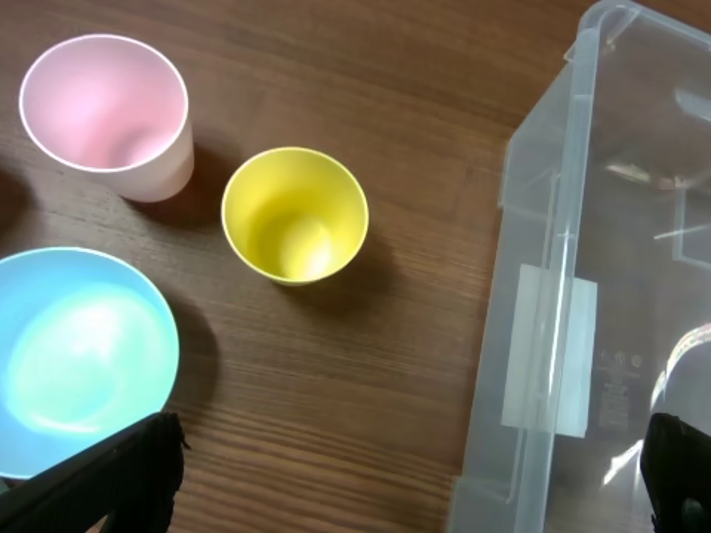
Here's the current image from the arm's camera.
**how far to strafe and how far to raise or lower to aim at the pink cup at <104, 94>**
Left 7.2in, up 1.6in.

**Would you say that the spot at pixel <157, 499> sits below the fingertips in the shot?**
Yes.

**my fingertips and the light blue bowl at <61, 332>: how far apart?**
11.3in.

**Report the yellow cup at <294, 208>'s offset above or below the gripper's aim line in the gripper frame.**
Down 1.4in.

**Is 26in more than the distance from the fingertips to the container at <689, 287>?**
Yes.

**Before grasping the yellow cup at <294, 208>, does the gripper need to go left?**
Yes.

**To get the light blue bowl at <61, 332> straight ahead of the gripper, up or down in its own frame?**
Down.

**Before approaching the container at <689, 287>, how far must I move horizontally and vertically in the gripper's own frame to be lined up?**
Right 9.4in, down 5.0in.

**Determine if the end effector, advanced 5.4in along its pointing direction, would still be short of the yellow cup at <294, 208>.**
Yes.

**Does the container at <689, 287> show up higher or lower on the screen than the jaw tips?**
Higher.

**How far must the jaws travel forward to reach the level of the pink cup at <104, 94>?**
8.9in.

